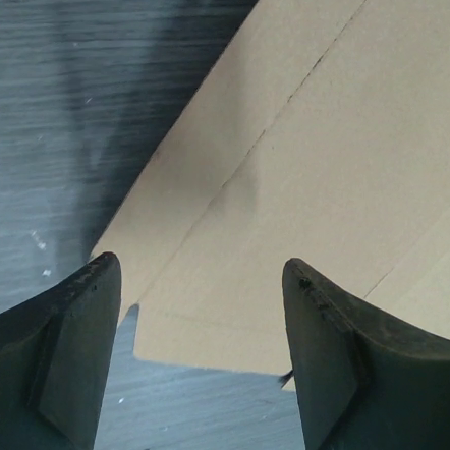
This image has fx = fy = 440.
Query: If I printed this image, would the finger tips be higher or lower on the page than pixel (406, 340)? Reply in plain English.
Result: In the image, the finger tips appear higher than pixel (406, 340).
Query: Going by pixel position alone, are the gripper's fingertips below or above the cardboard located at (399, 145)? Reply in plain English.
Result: In the camera image, the gripper's fingertips are below the cardboard located at (399, 145).
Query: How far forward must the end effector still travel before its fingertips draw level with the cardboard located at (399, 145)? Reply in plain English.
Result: 7.0cm along the approach axis.
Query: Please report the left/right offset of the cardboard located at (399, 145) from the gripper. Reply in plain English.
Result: It comes to 9.1cm right.
